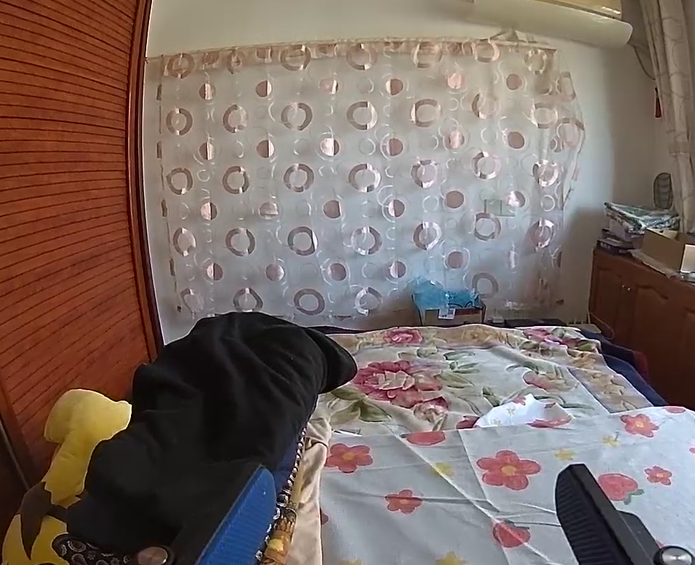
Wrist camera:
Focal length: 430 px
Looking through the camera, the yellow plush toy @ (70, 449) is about 0.5 m away.
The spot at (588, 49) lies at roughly 1.9 m from the camera.
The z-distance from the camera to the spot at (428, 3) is 1.9 m.
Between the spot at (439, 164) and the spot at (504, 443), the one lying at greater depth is the spot at (439, 164).
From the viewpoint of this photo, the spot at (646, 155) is 1.9 m away.
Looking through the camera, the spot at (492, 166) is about 2.0 m away.
